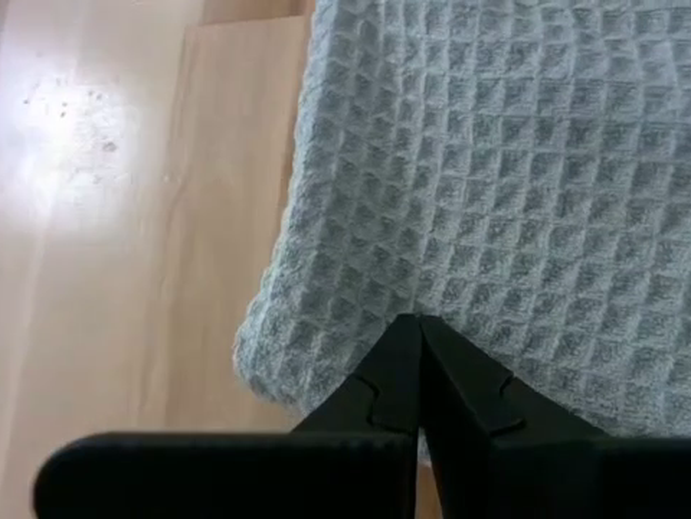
**Question:** For this image, is the spot at pixel column 461, row 126 less than 0.26 metres away from the camera?
**Answer:** Yes

**Question:** Estimate the camera's range to the spot at pixel column 690, row 352.
**Answer:** 0.09 metres

**Question:** What's the distance from my viewpoint to the spot at pixel column 56, row 129?
**Answer:** 0.20 metres

**Question:** How much farther than the spot at pixel column 464, row 368 is the spot at pixel column 552, row 294 from the camera?
**Answer:** 0.03 metres

**Question:** Work out how far the spot at pixel column 328, row 407 is from the camera's viewpoint.
**Answer:** 0.06 metres

**Question:** What's the distance from my viewpoint to the spot at pixel column 223, row 160?
**Answer:** 0.17 metres

**Question:** Report the point-to-point distance between the spot at pixel column 56, row 129 and the spot at pixel column 223, row 160.
**Answer:** 0.09 metres

